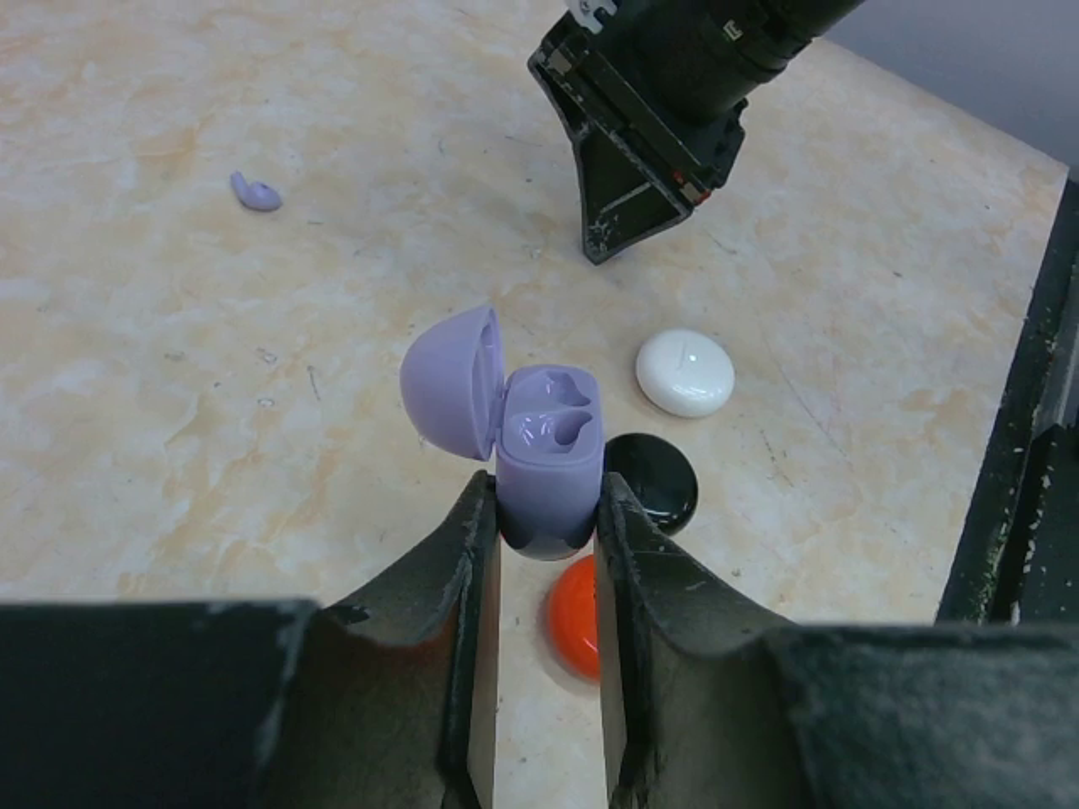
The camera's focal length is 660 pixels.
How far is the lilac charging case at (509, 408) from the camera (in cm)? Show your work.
Actual size ≈ 4.6 cm
Endpoints: (440, 322), (594, 514)
Size in the image = sqrt((594 - 440)^2 + (514 - 322)^2) = 246 px
Distance from the camera = focal length * actual size / size in the image = 660 * 4.6 / 246 = 12.3 cm
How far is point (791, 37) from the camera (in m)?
0.248
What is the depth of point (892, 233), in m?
0.458
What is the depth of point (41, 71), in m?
0.372
